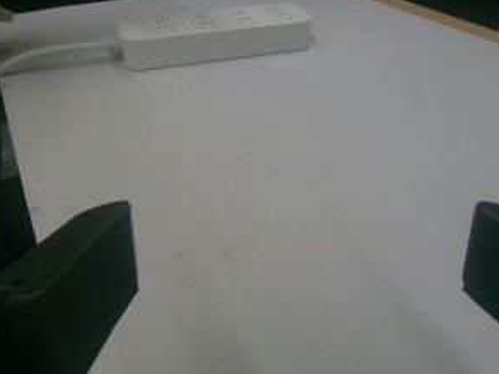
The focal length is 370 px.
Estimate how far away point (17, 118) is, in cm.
29.9
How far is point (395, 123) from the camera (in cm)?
30.3
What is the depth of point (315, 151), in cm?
27.3
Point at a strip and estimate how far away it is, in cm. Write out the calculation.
Pixel: (216, 33)
Endpoints: (121, 46), (309, 23)
Apparent size = √((309 - 121)² + (46 - 23)²) = 189 px
Real size ≈ 19.1 cm
Depth = focal length × real size / apparent size = 370 × 19.1 / 189 = 37.4 cm
